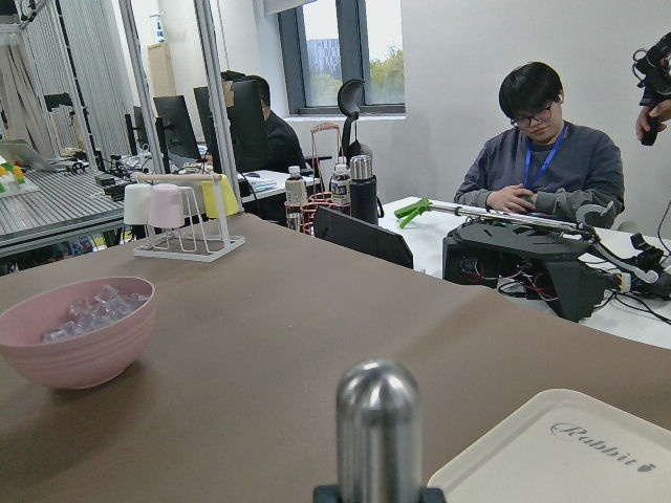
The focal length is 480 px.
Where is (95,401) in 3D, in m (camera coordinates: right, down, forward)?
(-0.295, 0.186, 0.593)

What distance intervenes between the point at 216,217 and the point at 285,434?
687mm

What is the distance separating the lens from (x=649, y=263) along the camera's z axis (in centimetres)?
90.9

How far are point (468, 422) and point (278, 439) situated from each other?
7.67 inches

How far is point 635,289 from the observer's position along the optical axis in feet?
2.968

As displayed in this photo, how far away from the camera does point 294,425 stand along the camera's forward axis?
515 millimetres

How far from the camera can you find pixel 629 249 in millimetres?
1106

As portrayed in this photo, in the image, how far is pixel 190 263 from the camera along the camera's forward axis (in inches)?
40.92

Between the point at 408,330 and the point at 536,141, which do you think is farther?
the point at 536,141

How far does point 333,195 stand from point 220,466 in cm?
97.8

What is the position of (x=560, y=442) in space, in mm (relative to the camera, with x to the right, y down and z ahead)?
(209, 181, 453)

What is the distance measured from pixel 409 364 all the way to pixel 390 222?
93.9 centimetres

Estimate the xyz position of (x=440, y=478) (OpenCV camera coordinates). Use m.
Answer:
(0.090, 0.199, 0.421)

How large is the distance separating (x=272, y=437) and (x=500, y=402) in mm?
244

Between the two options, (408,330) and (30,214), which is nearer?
(408,330)

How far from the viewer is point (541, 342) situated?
62.1 centimetres

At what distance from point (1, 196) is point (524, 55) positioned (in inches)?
103.22

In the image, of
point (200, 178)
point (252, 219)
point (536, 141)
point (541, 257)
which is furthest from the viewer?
point (536, 141)

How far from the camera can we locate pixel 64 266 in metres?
1.111

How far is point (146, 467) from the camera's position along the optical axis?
1.569ft

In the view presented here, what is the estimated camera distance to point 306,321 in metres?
0.737

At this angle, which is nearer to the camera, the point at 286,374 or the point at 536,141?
the point at 286,374

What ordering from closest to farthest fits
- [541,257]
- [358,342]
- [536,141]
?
[358,342] < [541,257] < [536,141]
